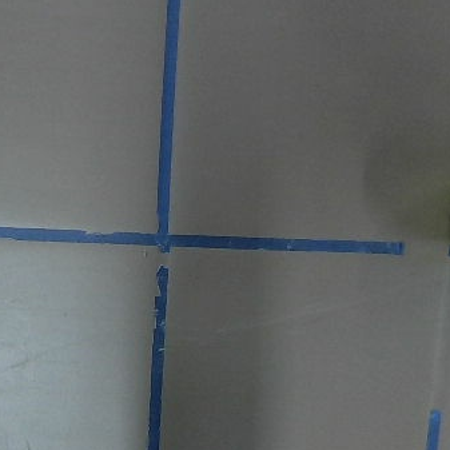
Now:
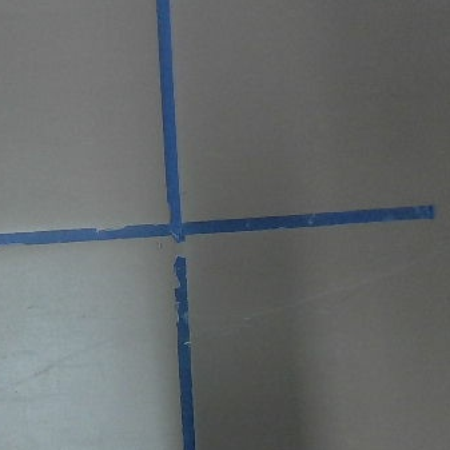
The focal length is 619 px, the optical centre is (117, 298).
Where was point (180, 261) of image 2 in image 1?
[163, 271]
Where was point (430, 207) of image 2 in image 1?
[400, 244]
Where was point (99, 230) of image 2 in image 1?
[88, 233]
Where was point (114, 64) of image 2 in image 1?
[119, 75]
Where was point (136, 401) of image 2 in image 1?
[107, 400]
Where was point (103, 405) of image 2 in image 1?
[75, 402]
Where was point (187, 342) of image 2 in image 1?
[161, 349]
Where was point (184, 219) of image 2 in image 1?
[171, 231]
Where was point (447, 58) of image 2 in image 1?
[431, 106]
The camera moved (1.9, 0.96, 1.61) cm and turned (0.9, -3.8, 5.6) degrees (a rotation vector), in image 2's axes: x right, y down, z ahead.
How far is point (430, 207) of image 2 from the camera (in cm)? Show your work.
Same point in image 1: (400, 244)
Lens distortion: small
Corrected for the turn = (400, 244) rotated by (-0.9, 3.8, -5.6) degrees = (444, 222)
Parallax in y = 222 - 207 = 15 px
Pixels from centre = 222 - 298 = -76 px
Depth = (focal length × move down - pixels from centre × move ahead) / parallax = (619 × 0.96 - (-76) × 1.61) / 15 = (594.24 - (-122.36)) / 15 = 716.6 / 15 = 47.8 cm
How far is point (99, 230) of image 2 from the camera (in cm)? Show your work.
Same point in image 1: (88, 233)
Lens distortion: small
Corrected for the turn = (88, 233) rotated by (-0.9, 3.8, -5.6) degrees = (123, 244)
Parallax in x = 123 - 99 = 24 px
Pixels from centre = 123 - 117 = 6 px
Depth = (focal length × move right - pixels from centre × move ahead) / parallax = (619 × 1.9 - 6 × 1.61) / 24 = (1176.1 - 9.66) / 24 = 1166.44 / 24 = 48.6 cm
